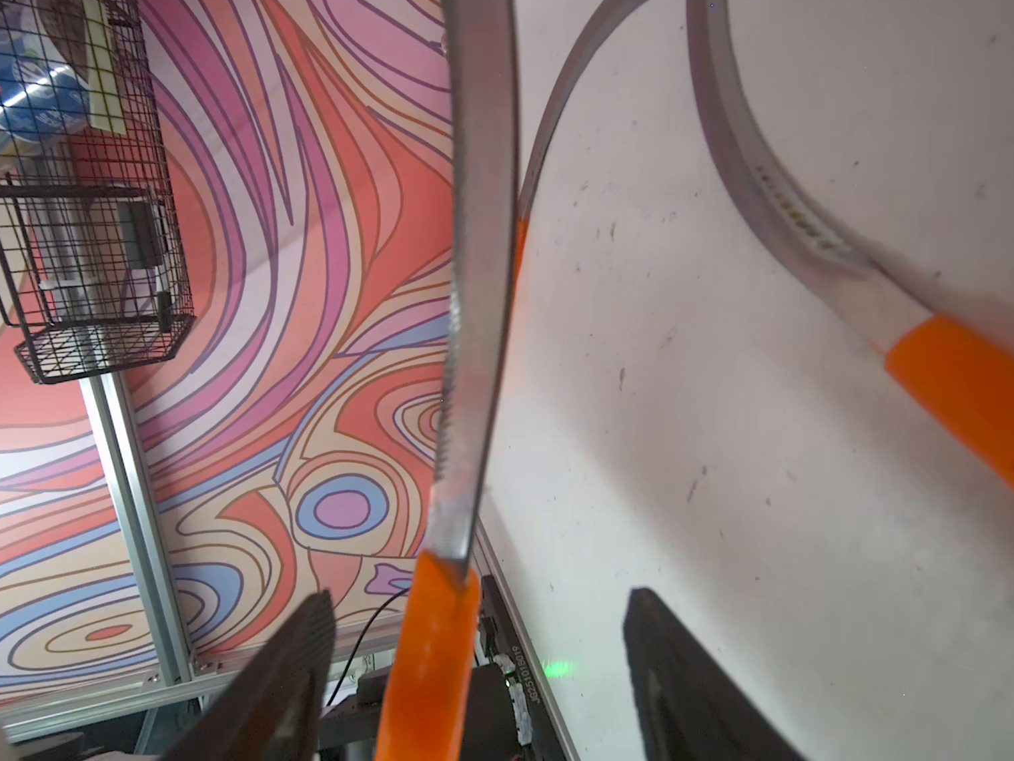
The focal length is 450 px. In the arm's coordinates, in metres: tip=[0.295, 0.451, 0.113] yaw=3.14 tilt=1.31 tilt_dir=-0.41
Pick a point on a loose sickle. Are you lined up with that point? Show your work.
Loose sickle: at (1008, 430)
Spot straight below the gripper: (834, 553)
Error right in the image ≈ 0.036 m
Error up in the image ≈ 0.039 m
Image right, in the arm's axes = (cos(yaw), sin(yaw)) = (cos(3.14), sin(3.14)) = (-1.000, 0.002)
Image up, in the arm's axes = (-sin(yaw), cos(yaw)) = (-0.002, -1.000)
Move = error right * image right + error up * image up = 0.036 * (-1.000, 0.002) + 0.039 * (-0.002, -1.000) = (-0.036, -0.039) m
Goal = tip + move = (0.295, 0.451) + (-0.036, -0.039) = (0.259, 0.412) m
Length of the move = sqrt((-0.036)^2 + (-0.039)^2) = 0.053 m
Lined up (within 0.02 m)? 0.053 >= 0.02, so no
